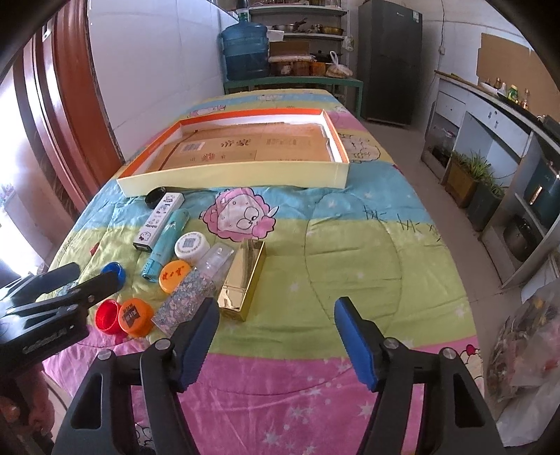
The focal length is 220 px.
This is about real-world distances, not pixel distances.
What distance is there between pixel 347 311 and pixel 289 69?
1333 mm

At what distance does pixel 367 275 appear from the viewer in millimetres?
156

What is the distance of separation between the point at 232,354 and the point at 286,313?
4.6 centimetres

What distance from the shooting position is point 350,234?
18.3 cm

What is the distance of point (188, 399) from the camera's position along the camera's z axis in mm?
101

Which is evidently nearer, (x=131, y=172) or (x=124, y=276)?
(x=124, y=276)

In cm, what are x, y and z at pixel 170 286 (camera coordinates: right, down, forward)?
(-7.9, 3.1, 14.4)

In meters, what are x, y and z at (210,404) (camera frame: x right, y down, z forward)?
(-0.041, 0.098, 0.100)

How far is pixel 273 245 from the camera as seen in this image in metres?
0.178

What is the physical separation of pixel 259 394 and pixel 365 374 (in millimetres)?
72

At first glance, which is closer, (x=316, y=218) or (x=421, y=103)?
(x=316, y=218)

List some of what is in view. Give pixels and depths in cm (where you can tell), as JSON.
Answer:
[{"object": "shallow orange-rimmed box", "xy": [231, 179], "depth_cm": 22.2}, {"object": "gold box", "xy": [243, 280], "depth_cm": 14.1}, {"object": "colourful quilt", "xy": [350, 252], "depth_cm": 17.1}, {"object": "dark fridge", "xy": [389, 60]}, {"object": "water jug", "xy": [245, 51]}]

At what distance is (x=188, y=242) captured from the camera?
0.558ft

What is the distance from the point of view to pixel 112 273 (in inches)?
5.41

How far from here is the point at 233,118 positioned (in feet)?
1.190

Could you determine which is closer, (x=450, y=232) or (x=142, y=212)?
(x=142, y=212)

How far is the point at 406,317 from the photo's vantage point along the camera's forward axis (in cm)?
13.0

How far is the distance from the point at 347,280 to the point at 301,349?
0.062 metres
